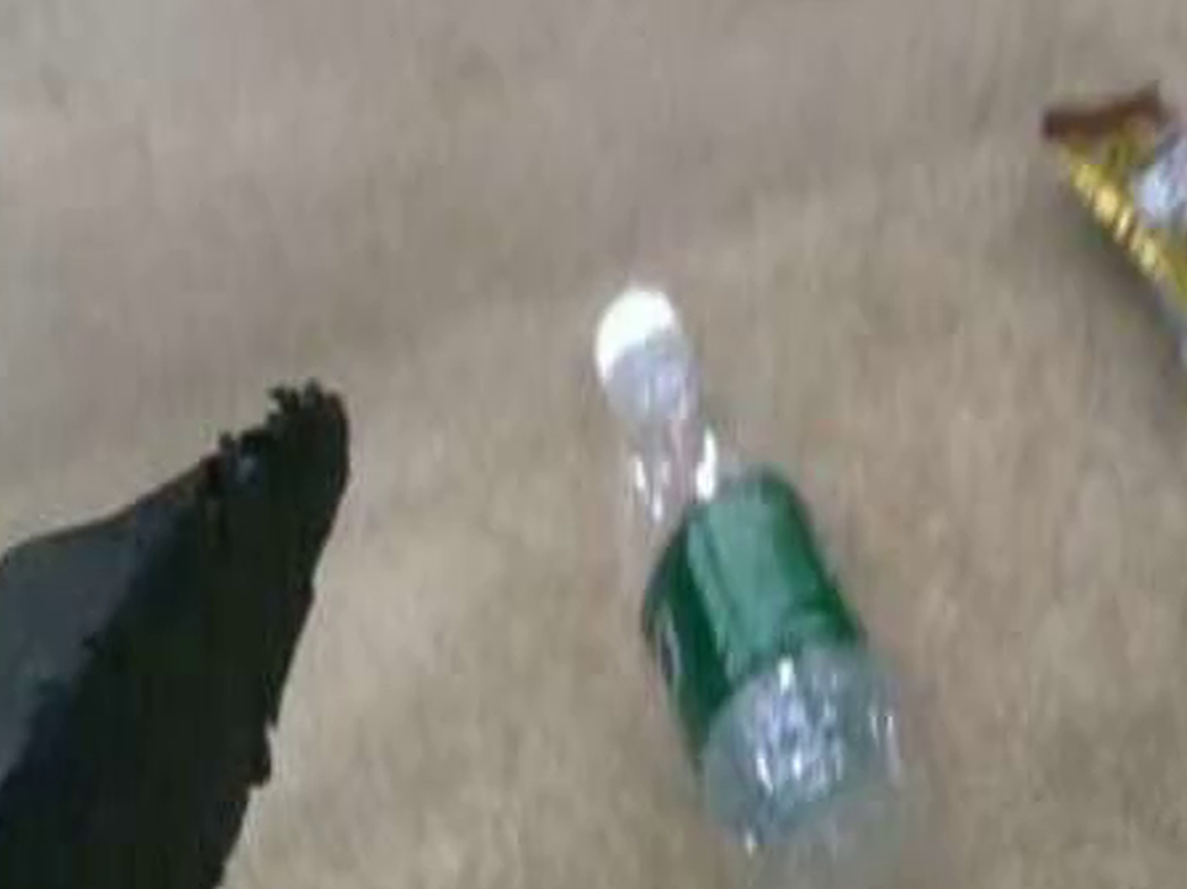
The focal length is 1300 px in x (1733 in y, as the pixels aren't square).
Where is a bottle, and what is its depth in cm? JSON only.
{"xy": [787, 709], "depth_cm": 34.8}
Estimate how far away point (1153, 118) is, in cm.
51.9
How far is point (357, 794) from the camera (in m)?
0.413
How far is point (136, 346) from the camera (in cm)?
52.1
